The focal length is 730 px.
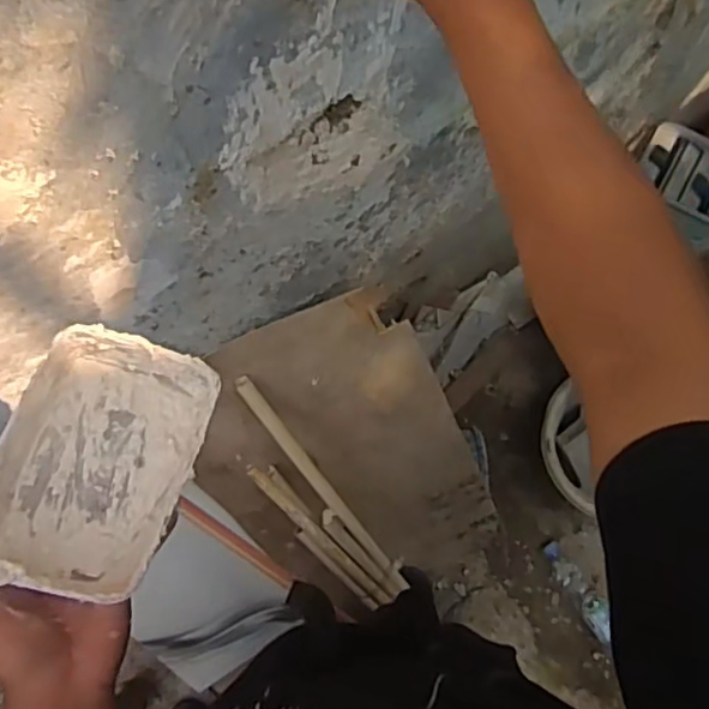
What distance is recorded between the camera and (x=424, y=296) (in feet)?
4.470

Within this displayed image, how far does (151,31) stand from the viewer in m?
0.514

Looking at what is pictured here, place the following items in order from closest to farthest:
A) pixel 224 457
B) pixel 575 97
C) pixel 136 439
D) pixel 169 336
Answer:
pixel 575 97 < pixel 136 439 < pixel 169 336 < pixel 224 457

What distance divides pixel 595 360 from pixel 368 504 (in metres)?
1.026

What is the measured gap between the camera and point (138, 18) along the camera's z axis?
0.498 metres

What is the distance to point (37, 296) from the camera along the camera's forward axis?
0.685 metres

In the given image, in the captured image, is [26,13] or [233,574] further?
[233,574]

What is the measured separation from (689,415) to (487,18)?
0.762ft

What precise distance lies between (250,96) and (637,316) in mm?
412

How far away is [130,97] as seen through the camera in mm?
549

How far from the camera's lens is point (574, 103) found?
377 millimetres

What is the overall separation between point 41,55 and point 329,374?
0.685m

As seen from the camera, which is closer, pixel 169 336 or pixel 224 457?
pixel 169 336

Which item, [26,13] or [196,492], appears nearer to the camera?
[26,13]

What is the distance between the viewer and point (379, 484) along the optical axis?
1.323 m

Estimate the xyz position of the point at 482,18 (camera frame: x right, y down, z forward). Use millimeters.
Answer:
(69, -179, 391)

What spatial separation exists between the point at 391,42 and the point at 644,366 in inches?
18.21

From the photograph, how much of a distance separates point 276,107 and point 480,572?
112.3 centimetres

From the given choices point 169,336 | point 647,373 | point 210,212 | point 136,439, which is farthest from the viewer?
point 169,336

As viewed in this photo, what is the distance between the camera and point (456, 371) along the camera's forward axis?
1567 mm

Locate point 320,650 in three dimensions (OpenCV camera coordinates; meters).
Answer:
(-0.025, 0.224, 0.546)

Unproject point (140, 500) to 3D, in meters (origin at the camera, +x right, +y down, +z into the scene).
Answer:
(-0.148, 0.102, 0.516)

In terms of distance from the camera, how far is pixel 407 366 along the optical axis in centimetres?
113.6
